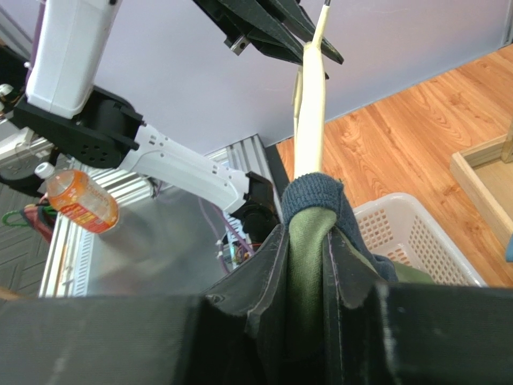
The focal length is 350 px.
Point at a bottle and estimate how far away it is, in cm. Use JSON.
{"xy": [79, 198], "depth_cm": 75.1}
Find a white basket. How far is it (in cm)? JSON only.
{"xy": [404, 236], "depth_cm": 59.9}
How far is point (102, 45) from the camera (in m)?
0.365
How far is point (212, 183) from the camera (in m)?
0.547
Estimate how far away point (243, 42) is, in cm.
31.3
